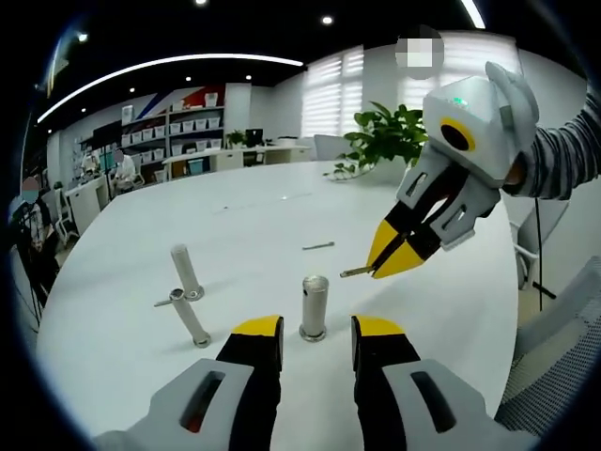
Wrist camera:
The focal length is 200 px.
Query: nearer the camera? the surface at (165, 152) or the surface at (339, 209)
Return JSON.
Result: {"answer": "surface at (339, 209)"}
Query: From the camera, how far is the surface at (176, 121)? Answer in meters. Return JSON.
Result: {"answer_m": 3.519}
Query: Length of the straight line joining the surface at (339, 209) and the surface at (165, 152)? Answer in meters. Return JSON.
Result: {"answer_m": 5.135}
Query: Report the point-to-point distance between the surface at (176, 121) and the surface at (182, 345). Answer in meters. Return JSON.
Result: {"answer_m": 5.458}
Query: Next, the distance between the surface at (243, 333) and the surface at (198, 105). Answer in meters. Return JSON.
Result: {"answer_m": 5.600}
Query: For the surface at (243, 333) and the surface at (312, 243), which is farther from the camera? Return JSON.
Result: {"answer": "surface at (312, 243)"}
